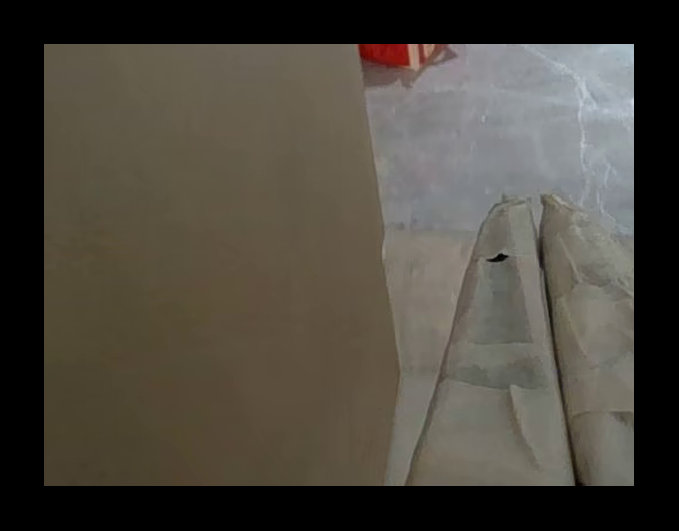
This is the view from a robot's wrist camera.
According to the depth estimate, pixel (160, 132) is 33.1 centimetres from the camera.
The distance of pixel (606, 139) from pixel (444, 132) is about 27.5 centimetres.
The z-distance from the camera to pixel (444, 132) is 128.1 centimetres.
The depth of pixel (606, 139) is 120.7 centimetres.
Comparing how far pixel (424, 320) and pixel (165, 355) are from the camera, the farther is pixel (424, 320).
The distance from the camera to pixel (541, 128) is 125.1 centimetres.
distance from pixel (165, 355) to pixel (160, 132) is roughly 9.4 centimetres
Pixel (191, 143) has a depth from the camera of 36.2 centimetres.
